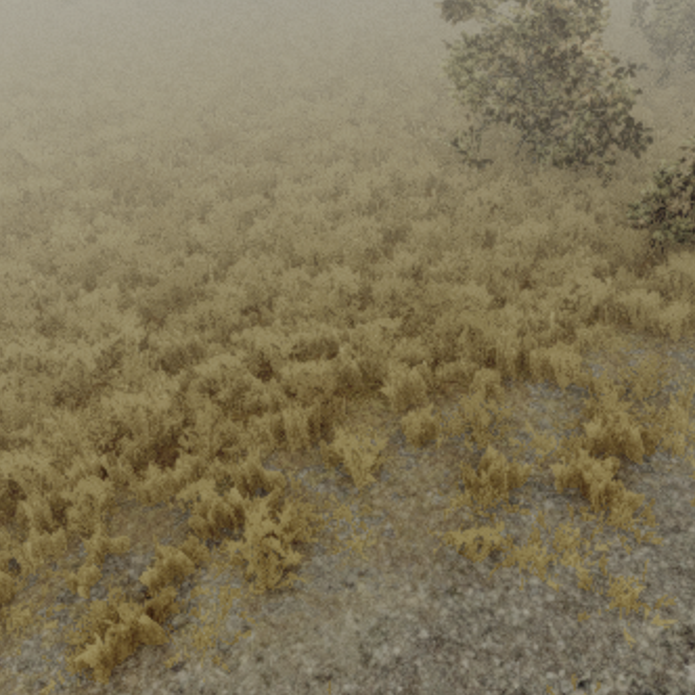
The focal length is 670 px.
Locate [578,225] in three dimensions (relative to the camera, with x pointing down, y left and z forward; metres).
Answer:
(-1.94, -3.65, 10.06)

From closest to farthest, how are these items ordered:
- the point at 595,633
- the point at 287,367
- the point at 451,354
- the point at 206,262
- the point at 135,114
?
the point at 595,633
the point at 287,367
the point at 451,354
the point at 206,262
the point at 135,114

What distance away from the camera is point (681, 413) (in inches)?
254

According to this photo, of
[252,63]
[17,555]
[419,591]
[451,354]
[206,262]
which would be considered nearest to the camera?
[419,591]

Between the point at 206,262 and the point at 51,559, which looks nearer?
the point at 51,559

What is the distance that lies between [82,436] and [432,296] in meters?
4.03

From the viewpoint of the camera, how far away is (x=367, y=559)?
557cm

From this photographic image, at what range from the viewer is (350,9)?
2911 cm

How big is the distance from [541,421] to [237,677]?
11.7ft

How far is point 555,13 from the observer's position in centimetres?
1057

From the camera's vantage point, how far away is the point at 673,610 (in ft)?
16.5

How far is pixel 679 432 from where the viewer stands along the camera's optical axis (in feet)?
21.3

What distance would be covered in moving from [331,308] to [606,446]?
11.9ft

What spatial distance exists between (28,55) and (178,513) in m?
21.7

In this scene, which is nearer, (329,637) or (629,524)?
(329,637)

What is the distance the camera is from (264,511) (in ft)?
17.7

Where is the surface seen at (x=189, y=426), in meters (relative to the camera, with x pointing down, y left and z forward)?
(0.75, 1.56, 7.12)

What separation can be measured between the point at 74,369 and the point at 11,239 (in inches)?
159

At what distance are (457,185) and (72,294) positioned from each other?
20.7 ft

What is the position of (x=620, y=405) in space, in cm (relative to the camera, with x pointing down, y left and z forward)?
(53, -264, 631)

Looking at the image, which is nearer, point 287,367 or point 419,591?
point 419,591

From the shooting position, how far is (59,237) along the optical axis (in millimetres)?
10400

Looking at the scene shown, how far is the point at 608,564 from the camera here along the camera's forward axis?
5.38 meters
